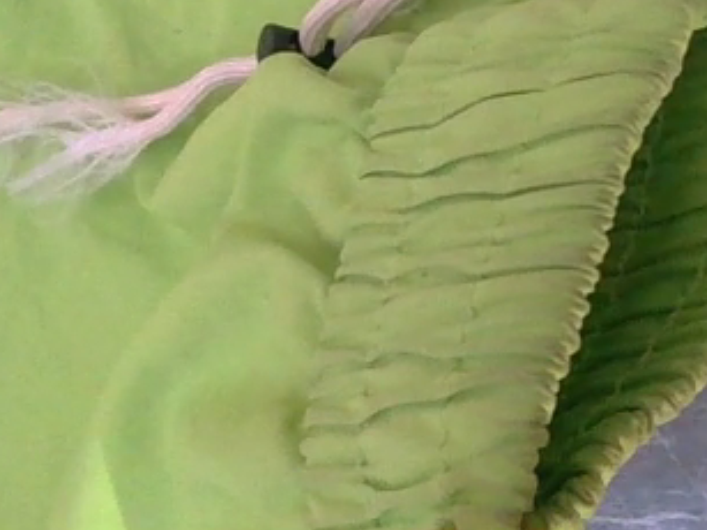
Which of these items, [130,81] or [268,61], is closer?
[268,61]

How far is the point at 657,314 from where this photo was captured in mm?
141

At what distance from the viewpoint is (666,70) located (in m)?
0.110

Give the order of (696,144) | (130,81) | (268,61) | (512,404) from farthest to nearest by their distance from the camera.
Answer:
(130,81)
(268,61)
(696,144)
(512,404)

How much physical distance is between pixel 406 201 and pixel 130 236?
0.154 metres

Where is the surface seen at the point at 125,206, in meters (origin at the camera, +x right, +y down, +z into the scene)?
(-0.062, -0.017, 0.264)

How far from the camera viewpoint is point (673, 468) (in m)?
0.189

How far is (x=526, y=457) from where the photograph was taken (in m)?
0.094

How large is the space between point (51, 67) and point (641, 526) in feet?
0.655

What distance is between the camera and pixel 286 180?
181 millimetres

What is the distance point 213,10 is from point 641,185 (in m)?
0.125

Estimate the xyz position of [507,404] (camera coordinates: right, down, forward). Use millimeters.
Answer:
(17, 16, 100)

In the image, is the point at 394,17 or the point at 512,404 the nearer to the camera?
the point at 512,404

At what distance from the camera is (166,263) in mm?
256

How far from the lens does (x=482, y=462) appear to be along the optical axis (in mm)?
97

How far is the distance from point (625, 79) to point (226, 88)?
5.19 inches

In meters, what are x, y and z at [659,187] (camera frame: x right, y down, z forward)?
(0.053, -0.013, 0.150)

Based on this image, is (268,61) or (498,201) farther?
(268,61)

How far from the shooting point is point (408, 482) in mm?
104

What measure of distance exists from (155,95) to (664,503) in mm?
160

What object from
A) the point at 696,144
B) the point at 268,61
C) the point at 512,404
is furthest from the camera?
the point at 268,61

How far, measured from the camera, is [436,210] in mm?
122

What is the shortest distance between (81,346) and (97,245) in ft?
0.101
